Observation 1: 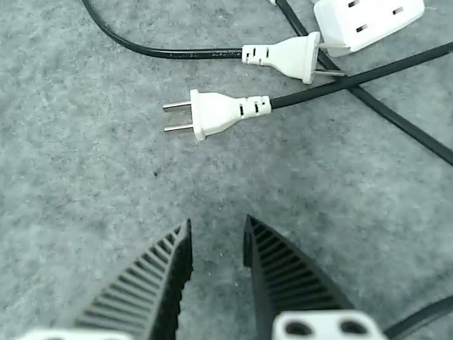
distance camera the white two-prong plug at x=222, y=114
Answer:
The white two-prong plug at x=222, y=114 sits about 0.136 m away.
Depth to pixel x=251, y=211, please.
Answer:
About 0.140 m.
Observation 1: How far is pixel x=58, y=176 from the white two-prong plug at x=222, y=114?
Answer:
I get 0.072 m.
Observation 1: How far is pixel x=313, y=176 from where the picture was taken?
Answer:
That's 0.141 m.
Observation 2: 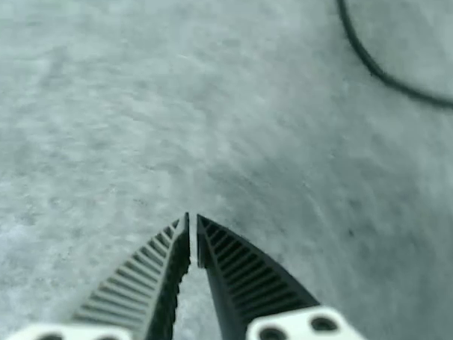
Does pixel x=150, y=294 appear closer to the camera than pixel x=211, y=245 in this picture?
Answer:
Yes.
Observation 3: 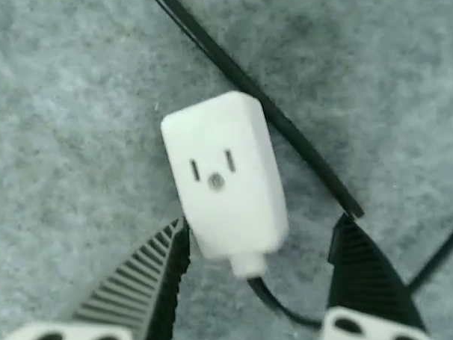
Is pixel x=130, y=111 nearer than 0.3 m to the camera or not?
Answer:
Yes.
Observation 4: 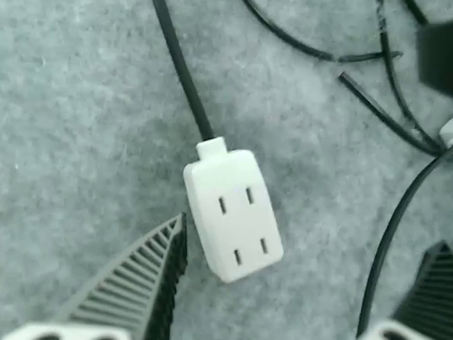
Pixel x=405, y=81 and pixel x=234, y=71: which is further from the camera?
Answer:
Pixel x=405, y=81.
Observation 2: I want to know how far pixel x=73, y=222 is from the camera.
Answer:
About 0.148 m from the camera.
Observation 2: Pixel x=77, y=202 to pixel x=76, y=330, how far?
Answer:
Around 0.088 m.
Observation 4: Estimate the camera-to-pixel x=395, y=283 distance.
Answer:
0.201 m from the camera.
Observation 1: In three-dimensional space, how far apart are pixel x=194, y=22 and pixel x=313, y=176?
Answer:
~0.082 m
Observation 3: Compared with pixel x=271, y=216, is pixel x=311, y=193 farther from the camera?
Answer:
Yes.
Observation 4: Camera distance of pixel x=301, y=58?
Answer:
I'd estimate 0.173 m.
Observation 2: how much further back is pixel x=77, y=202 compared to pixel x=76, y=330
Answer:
Something like 0.079 m.
